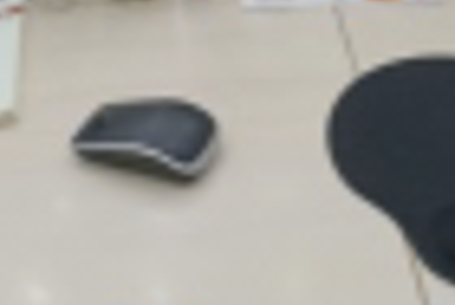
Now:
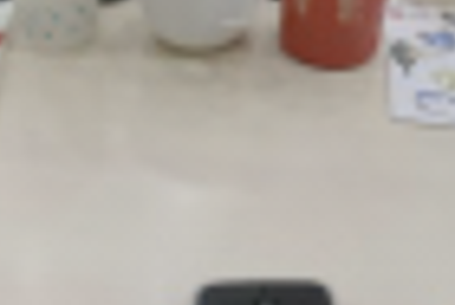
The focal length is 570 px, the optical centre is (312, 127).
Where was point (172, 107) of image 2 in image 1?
[124, 22]
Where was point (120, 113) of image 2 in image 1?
[96, 30]
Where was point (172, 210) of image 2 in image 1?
[127, 60]
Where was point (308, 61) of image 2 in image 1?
out of view
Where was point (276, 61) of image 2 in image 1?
out of view
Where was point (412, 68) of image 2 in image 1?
out of view
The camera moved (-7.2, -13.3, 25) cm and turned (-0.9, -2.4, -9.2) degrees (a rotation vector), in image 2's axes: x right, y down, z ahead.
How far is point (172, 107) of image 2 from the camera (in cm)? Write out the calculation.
Same point in image 1: (124, 22)
Lens distortion: too large to triangulate
Depth by eye ≈ 31.2 cm
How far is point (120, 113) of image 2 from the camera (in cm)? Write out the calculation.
Same point in image 1: (96, 30)
Lens distortion: too large to triangulate
Depth by eye ≈ 30.4 cm
